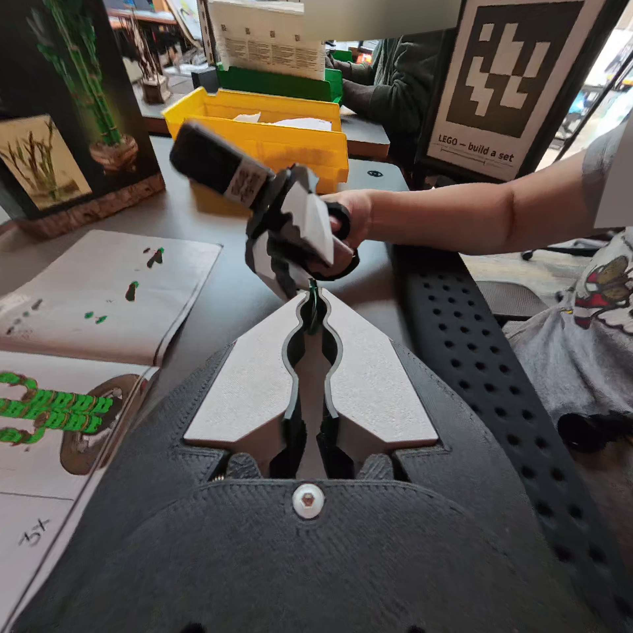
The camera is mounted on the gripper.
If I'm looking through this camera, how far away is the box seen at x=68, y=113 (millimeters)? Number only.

306

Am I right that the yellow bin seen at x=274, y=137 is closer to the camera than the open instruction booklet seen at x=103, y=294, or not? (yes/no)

No

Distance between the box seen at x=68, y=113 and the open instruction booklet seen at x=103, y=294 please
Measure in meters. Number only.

0.221

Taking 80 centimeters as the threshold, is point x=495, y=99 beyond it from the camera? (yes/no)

No

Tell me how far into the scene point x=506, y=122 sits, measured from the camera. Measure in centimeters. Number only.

46.0

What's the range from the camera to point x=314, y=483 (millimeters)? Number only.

53

